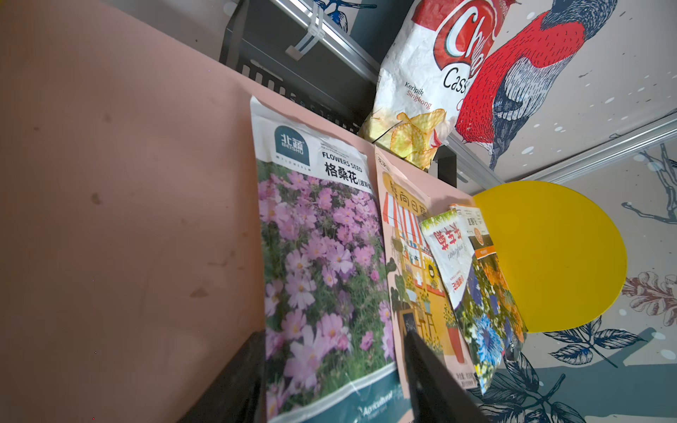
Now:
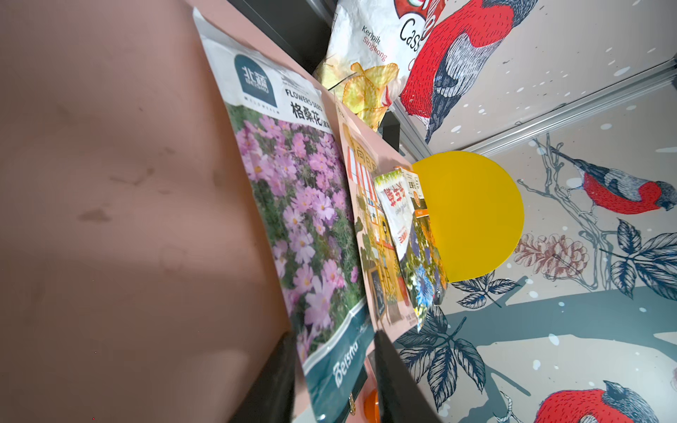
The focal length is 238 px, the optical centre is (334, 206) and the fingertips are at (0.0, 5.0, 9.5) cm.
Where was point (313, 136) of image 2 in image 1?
[344, 192]
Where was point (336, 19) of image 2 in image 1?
[380, 80]
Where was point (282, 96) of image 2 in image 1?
[317, 157]
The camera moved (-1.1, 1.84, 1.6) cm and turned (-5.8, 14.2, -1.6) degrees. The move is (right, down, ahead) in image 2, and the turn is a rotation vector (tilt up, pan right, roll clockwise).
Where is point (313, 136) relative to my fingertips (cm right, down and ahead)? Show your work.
Match in image 1: (344, 192)
Lens distortion: small, but non-square pixels can throw off triangulation
Depth by eye ≈ 15.0 cm
Right of the camera ≈ -1.3 cm
Down from the camera ≈ -4.2 cm
Offset = (right, down, depth) − fingertips = (-1.3, -4.2, 15.0) − (0.0, 5.0, 9.5) = (-1.3, -9.2, 5.5) cm
Between the fingers? no
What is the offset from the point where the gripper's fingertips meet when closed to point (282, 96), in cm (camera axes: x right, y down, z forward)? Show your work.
Match in image 1: (317, 157)
Lens distortion: small, but non-square pixels can throw off triangulation
Depth by eye ≈ 13.4 cm
Right of the camera ≈ -2.9 cm
Down from the camera ≈ -5.8 cm
Offset = (right, down, depth) − fingertips = (-2.9, -5.8, 13.4) − (0.0, 5.0, 9.5) = (-2.9, -10.8, 3.9) cm
Between the fingers? no
